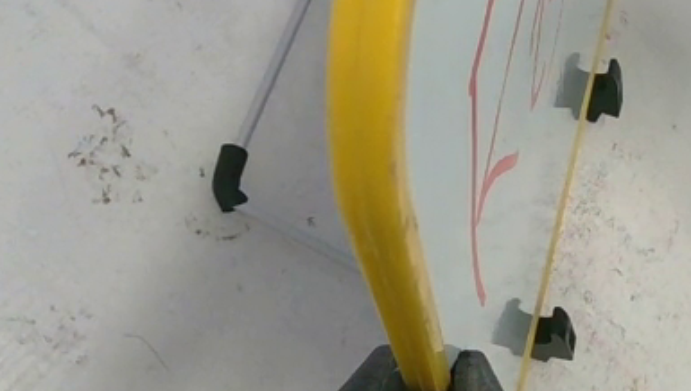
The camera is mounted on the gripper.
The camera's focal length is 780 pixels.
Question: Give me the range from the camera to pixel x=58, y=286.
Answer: ~27.9 cm

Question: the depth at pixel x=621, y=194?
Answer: ~40.7 cm

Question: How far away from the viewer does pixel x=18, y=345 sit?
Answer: ~26.8 cm

